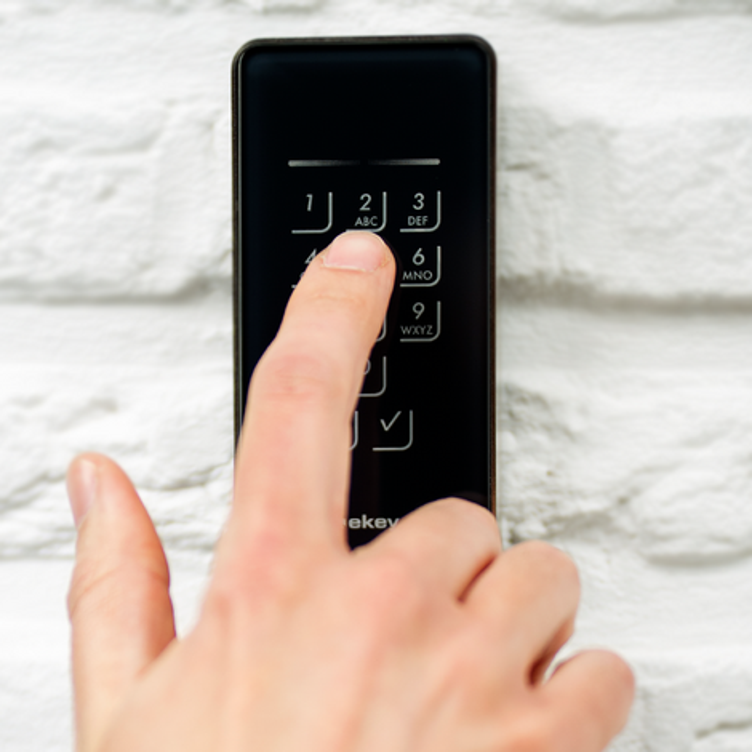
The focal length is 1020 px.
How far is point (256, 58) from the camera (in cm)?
23.6
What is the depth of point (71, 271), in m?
0.248
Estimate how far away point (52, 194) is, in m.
0.248
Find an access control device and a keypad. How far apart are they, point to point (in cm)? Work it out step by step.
Access control device: pixel (407, 196), depth ≈ 23.6 cm
Keypad: pixel (413, 274), depth ≈ 23.6 cm
Difference across the image ≈ 1.8 cm
Depth difference = 23.6 − 23.6 = 0.0 cm
Distance = √(difference across the image² + depth difference²) = √(1.8² + 0.0²) = 1.8 cm
